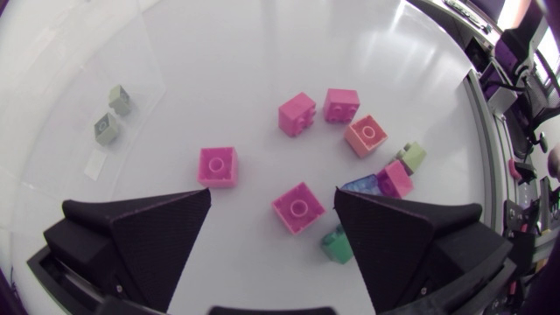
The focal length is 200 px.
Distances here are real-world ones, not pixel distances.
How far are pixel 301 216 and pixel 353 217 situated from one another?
0.225 ft

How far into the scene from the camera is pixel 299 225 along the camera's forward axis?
14.4 cm

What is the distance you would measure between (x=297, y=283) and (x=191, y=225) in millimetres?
113

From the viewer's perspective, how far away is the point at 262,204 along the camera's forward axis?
6.65 inches

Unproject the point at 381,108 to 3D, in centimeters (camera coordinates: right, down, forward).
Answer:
(13.6, -4.3, 21.6)

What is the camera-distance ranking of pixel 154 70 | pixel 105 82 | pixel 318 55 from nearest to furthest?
pixel 105 82 → pixel 154 70 → pixel 318 55

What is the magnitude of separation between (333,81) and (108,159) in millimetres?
310

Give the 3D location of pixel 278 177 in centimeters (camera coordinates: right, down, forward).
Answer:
(0.6, 3.2, 18.0)

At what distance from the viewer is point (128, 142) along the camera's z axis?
0.201m

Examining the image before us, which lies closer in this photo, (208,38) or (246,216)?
(246,216)

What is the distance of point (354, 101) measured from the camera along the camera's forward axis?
183 millimetres

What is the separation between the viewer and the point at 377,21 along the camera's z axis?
0.335m

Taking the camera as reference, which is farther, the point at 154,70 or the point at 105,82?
the point at 154,70

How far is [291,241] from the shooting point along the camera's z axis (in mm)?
152

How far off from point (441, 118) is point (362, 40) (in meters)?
0.186

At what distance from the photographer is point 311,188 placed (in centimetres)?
17.4

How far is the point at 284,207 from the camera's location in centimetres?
15.0

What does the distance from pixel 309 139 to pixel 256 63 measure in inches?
5.26

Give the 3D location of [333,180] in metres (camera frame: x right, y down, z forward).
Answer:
(0.058, 0.035, 0.177)

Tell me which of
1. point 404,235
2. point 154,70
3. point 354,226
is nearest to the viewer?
point 404,235

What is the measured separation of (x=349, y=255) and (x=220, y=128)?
172 millimetres

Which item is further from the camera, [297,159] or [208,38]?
[208,38]

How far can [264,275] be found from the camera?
13.9cm
